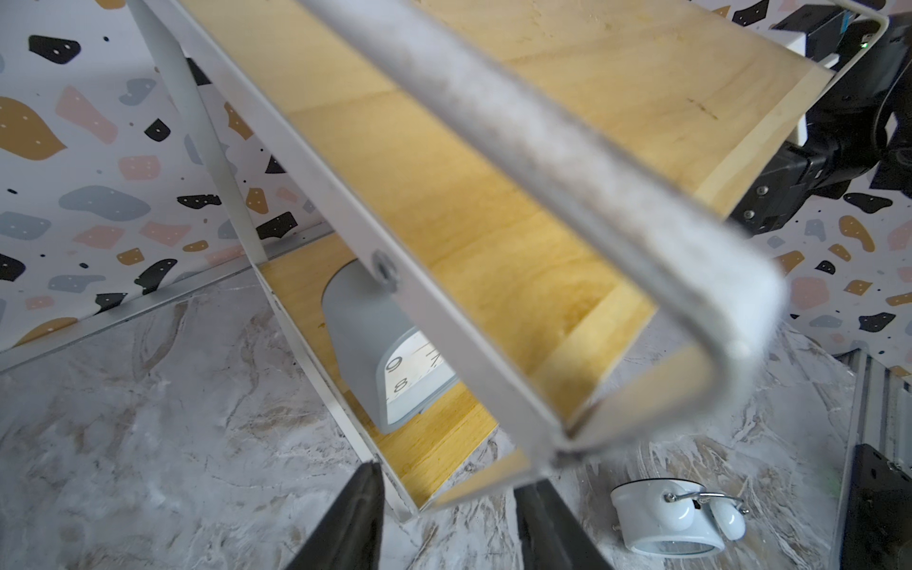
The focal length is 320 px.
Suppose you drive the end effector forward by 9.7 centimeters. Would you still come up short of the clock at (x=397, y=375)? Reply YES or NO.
NO.
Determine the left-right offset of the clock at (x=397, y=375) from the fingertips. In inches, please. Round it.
Left by 1 inch.
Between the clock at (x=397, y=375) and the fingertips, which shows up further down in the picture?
In the picture, the fingertips appear further down.
